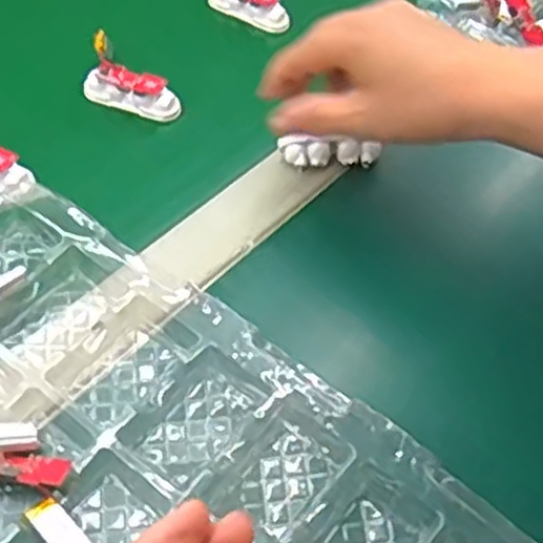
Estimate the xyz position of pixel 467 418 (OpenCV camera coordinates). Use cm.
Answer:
(12.0, 9.0, 48.9)

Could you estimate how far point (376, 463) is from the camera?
0.343 metres

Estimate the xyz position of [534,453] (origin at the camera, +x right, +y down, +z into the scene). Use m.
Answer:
(0.156, 0.108, 0.475)

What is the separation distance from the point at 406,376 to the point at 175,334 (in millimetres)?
175

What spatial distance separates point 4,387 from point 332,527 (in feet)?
0.534

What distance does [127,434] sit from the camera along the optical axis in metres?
0.348

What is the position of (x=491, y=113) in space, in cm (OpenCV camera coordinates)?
(9.9, -7.1, 35.6)

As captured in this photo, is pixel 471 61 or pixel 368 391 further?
pixel 368 391

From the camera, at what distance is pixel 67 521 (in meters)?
0.330

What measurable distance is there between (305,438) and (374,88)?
167 millimetres

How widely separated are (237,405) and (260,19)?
29.9 cm

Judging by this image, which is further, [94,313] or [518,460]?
[518,460]

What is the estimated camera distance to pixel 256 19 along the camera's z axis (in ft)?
1.807

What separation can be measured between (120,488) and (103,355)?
66 mm

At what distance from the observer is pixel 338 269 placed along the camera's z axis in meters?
0.497

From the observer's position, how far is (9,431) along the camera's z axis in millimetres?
347

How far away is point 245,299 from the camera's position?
51.2 centimetres

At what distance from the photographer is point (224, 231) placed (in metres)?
0.498

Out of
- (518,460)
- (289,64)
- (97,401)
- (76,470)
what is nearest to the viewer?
(76,470)

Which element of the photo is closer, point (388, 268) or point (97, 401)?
point (97, 401)

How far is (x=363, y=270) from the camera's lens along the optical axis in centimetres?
49.3

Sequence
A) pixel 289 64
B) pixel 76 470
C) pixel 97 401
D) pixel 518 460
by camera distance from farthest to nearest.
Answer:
pixel 518 460
pixel 289 64
pixel 97 401
pixel 76 470

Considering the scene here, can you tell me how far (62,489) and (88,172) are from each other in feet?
2.484
